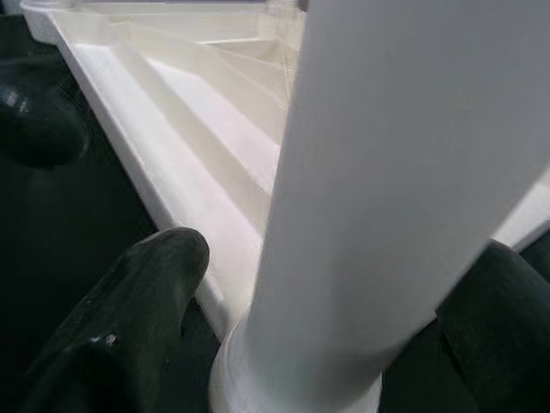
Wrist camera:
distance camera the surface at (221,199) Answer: 16.3 centimeters
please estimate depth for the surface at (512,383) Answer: 6.2 centimeters
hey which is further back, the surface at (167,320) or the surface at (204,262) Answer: the surface at (204,262)
